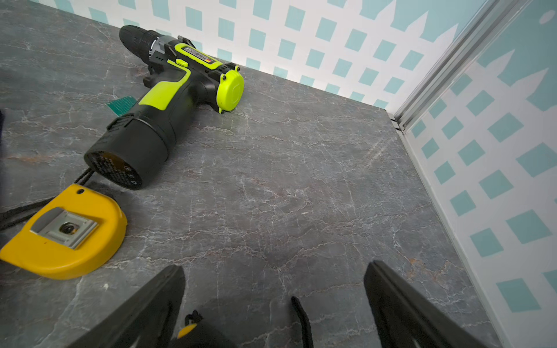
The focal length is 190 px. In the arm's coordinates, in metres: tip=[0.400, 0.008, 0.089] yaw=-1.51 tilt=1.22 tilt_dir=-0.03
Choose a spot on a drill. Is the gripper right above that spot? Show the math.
Drill: at (190, 80)
Going straight down, the gripper lands at: (250, 310)
Error right in the picture ≈ -0.101 m
Error up in the picture ≈ 0.204 m
Picture right, in the arm's axes = (cos(yaw), sin(yaw)) = (cos(-1.51), sin(-1.51)) = (0.061, -0.998)
Picture up, in the arm's axes = (-sin(yaw), cos(yaw)) = (0.998, 0.061)
Move = error right × picture right + error up × picture up = -0.101 × (0.061, -0.998) + 0.204 × (0.998, 0.061) = (0.197, 0.113) m
Target = tip + move = (0.400, 0.008) + (0.197, 0.113) = (0.597, 0.121) m
Length of the move = √(0.197² + 0.113²) = 0.227 m
Lined up (within 0.02 m)? 0.227 ≥ 0.02, so no
